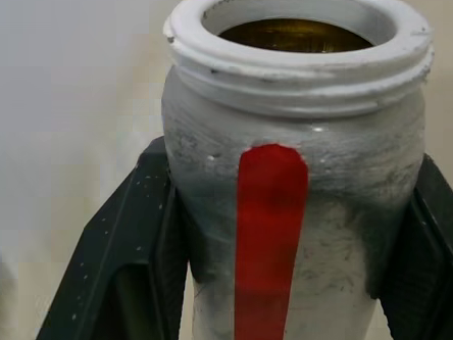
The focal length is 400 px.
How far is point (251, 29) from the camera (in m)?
0.075
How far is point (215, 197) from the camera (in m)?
0.062
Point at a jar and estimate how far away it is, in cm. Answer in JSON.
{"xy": [296, 177], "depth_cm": 5.6}
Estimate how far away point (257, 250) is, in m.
0.062
